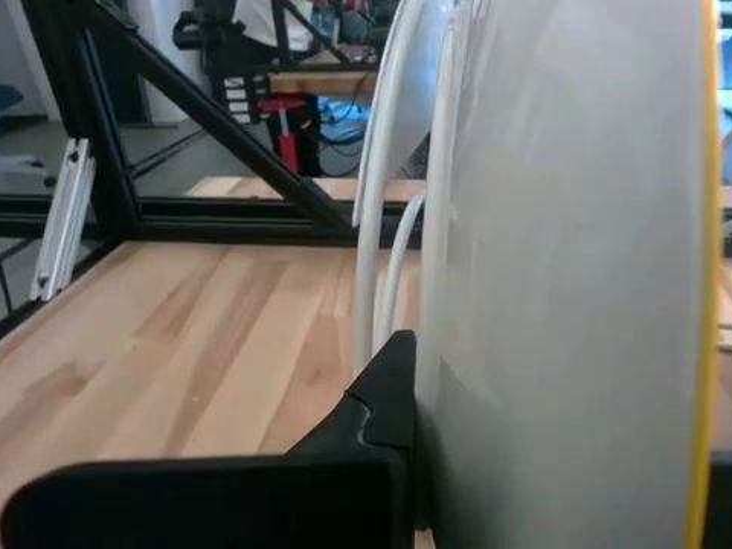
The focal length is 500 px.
Measured from the camera, the spot at pixel column 186, row 241 is 51 cm away.
The camera is separated from the spot at pixel column 78, row 86 by 45 cm.
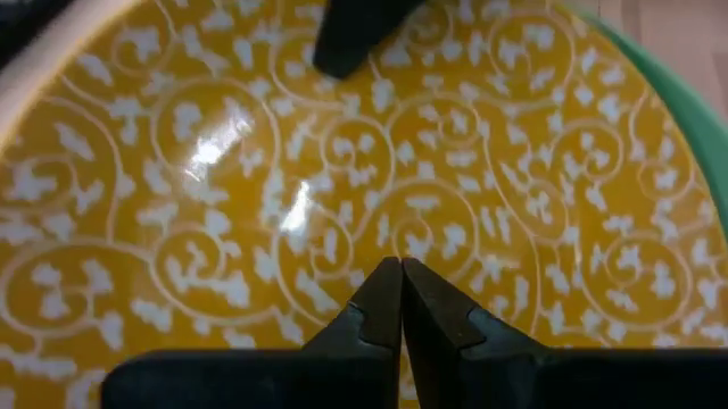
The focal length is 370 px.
Measured from the camera, the spot at pixel column 452, row 228 is 13 cm away.
The camera is separated from the spot at pixel column 648, row 116 by 12 cm.
